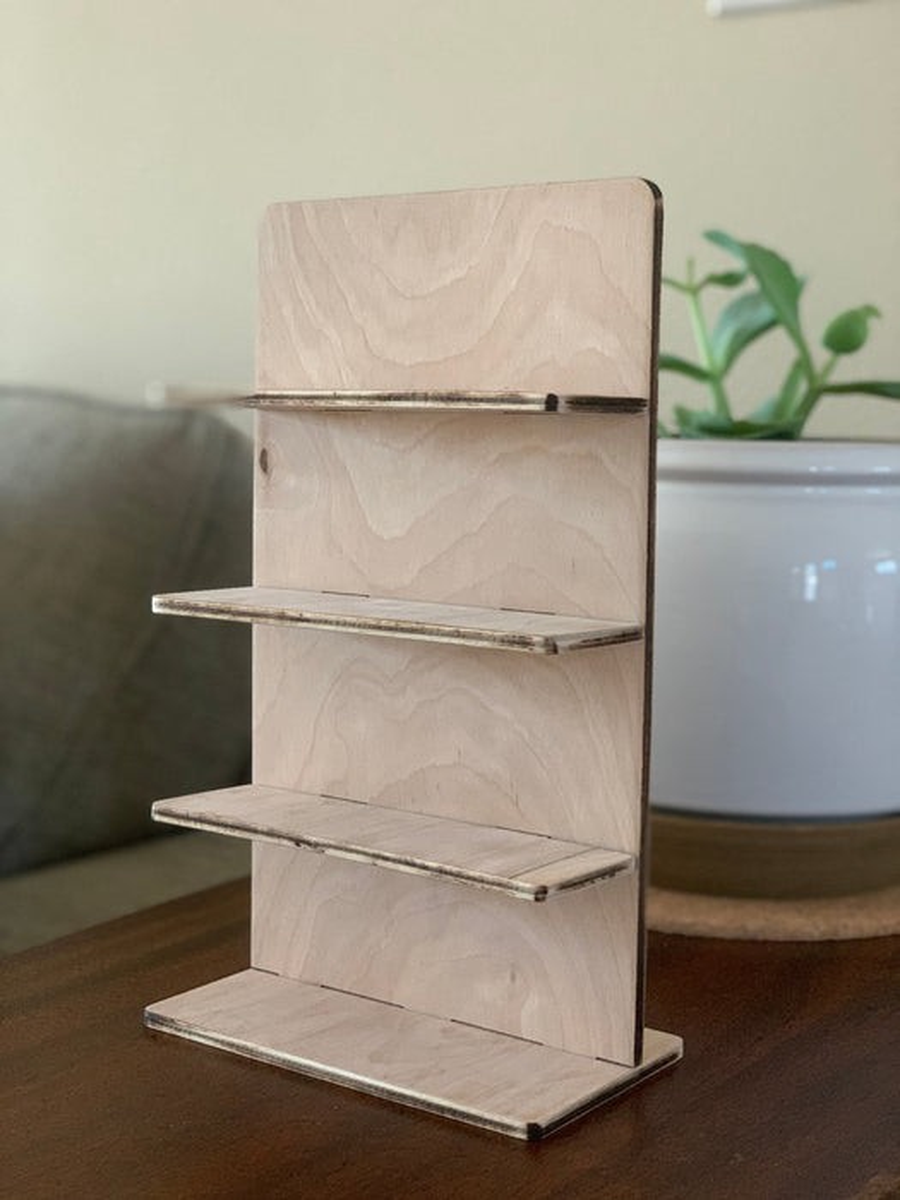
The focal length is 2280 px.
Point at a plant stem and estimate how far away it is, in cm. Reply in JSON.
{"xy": [705, 345], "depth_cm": 98.5}
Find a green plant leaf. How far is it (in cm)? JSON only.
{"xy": [777, 287], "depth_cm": 92.9}
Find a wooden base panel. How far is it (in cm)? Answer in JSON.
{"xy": [402, 1053], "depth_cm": 78.4}
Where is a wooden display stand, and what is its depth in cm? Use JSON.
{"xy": [448, 654], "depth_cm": 81.4}
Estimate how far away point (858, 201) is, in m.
1.034
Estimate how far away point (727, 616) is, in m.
0.908
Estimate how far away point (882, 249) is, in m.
1.032
